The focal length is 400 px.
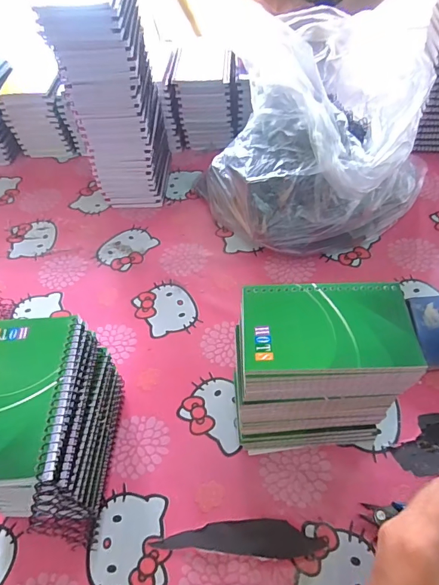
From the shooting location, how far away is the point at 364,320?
0.312m

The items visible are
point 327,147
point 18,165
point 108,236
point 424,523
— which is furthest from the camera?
point 18,165

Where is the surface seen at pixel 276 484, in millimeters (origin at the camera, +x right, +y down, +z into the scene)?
(55, 183, 380)

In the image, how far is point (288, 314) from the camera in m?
0.322

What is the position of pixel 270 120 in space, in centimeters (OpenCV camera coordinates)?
(6.8, -22.6, 52.7)

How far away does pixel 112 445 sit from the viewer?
41.2 centimetres

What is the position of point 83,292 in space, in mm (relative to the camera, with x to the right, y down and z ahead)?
(-184, 0, 548)

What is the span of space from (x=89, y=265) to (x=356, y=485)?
436 millimetres

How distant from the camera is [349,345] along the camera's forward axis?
29.9 centimetres

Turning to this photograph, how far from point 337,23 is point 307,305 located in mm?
440

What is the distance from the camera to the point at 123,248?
1.939 ft

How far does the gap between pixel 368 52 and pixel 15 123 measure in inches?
22.84

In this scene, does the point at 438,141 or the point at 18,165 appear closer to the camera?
the point at 438,141

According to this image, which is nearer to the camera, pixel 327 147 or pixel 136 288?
pixel 327 147

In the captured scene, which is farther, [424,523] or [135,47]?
[135,47]

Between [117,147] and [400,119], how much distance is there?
1.236 feet

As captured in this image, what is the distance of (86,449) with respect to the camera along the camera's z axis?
344 mm

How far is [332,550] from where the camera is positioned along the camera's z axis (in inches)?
13.50

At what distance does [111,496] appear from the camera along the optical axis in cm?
38.5

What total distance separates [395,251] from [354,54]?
0.915ft

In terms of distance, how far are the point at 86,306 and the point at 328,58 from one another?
504 millimetres

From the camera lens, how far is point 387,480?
37.1 cm

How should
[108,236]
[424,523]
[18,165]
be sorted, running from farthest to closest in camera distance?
[18,165]
[108,236]
[424,523]
